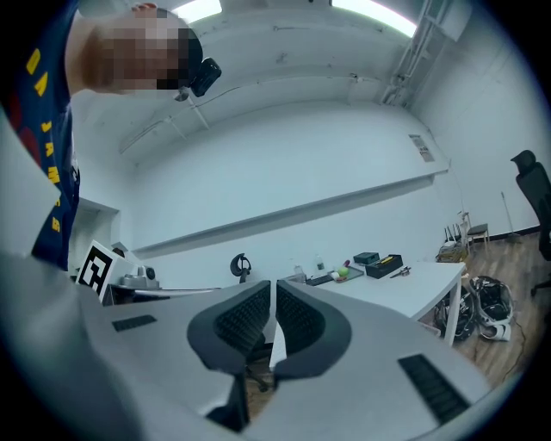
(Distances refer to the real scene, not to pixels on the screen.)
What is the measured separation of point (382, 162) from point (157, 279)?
3.295 metres

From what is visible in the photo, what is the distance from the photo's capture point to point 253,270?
1.284 m

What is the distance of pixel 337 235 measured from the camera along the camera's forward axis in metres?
1.260

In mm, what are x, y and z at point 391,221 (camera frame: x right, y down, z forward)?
(1375, 58, 1203)

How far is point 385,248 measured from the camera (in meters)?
1.157

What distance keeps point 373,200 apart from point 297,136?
1.171 meters

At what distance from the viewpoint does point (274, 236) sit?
4.382ft

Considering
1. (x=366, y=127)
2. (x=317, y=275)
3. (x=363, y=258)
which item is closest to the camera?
(x=363, y=258)

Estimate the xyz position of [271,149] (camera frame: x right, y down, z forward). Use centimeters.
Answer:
(-1.7, -77.7, 139.7)

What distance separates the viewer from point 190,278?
4.335 ft

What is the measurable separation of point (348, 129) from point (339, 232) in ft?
4.350

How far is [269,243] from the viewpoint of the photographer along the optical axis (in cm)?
132.6

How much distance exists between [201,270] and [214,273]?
0.577 ft

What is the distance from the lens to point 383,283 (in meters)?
0.568

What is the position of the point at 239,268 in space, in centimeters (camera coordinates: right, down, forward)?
(-28.0, 43.2, 102.9)

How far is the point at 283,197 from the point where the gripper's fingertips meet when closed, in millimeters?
1181

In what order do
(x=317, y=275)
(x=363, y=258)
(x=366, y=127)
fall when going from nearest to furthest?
(x=363, y=258)
(x=317, y=275)
(x=366, y=127)

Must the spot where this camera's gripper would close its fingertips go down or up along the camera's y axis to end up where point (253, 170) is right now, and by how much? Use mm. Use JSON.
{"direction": "up", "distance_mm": 553}

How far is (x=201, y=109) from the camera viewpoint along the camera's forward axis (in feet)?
4.416

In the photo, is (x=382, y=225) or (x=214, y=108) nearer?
(x=382, y=225)

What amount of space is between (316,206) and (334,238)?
0.386 m

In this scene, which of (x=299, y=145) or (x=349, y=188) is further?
(x=299, y=145)

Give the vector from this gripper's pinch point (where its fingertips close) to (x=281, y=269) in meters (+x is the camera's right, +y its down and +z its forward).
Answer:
(0.096, 0.477, 1.150)

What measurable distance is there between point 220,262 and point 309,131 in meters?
1.868

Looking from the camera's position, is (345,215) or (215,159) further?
(215,159)

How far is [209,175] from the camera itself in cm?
141.9

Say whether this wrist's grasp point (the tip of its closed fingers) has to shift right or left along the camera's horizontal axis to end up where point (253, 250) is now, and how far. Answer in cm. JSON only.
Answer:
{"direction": "left", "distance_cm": 19.9}
